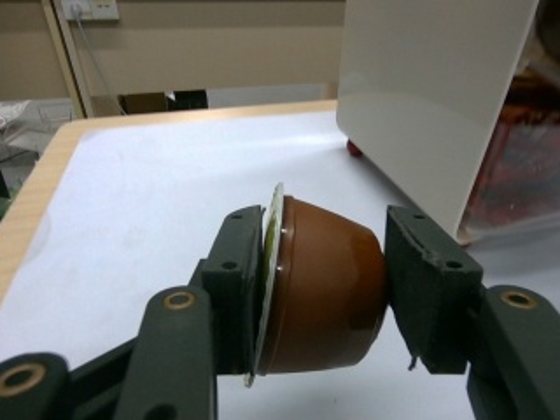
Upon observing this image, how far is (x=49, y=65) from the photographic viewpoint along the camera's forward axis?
136.8cm

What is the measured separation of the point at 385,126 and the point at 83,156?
0.768ft

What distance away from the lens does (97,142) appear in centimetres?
33.0

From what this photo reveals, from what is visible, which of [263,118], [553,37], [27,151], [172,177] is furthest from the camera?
[27,151]

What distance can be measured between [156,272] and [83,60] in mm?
1460

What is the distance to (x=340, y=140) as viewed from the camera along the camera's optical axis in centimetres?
33.4

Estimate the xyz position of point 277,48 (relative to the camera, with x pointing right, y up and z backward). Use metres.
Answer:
(-0.009, 0.637, -1.493)

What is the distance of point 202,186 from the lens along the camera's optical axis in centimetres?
27.0

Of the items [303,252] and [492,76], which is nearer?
[303,252]

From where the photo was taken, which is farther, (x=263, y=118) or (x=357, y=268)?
(x=263, y=118)

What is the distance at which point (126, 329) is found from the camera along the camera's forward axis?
168mm

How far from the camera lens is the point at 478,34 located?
154mm

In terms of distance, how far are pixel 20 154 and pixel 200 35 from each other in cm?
91.9

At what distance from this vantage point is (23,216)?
0.27 metres

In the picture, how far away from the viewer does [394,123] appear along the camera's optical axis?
22.5cm

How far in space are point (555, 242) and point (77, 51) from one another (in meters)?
1.55

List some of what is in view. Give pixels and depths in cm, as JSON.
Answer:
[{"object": "brown cup", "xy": [321, 294], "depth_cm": 8.6}]

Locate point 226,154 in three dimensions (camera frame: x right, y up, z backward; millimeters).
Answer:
(-43, 45, -309)
